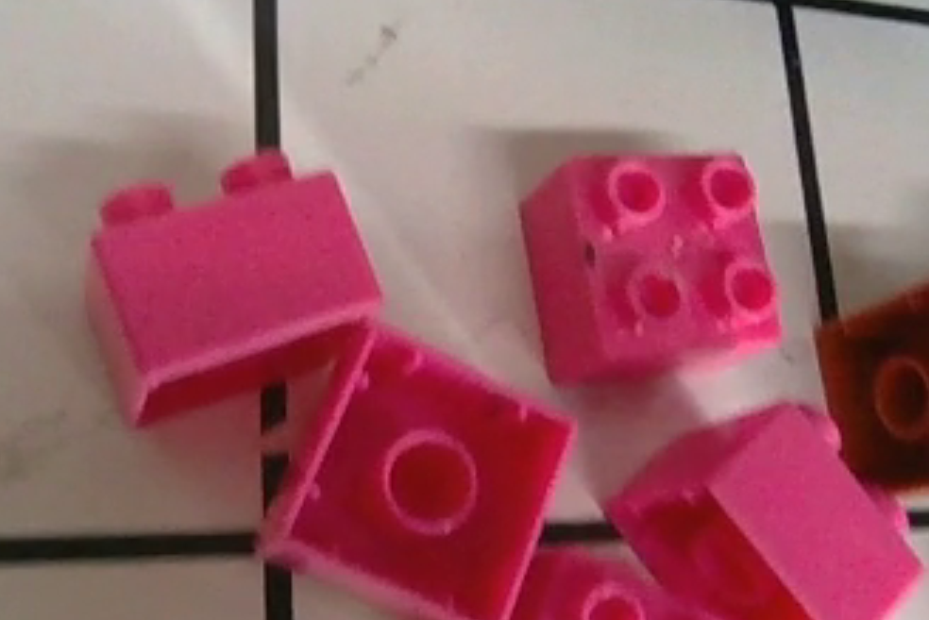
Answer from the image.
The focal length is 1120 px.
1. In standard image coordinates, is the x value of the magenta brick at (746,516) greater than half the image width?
yes
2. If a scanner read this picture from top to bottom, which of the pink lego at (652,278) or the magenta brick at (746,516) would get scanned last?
the magenta brick
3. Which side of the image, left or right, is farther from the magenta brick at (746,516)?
left
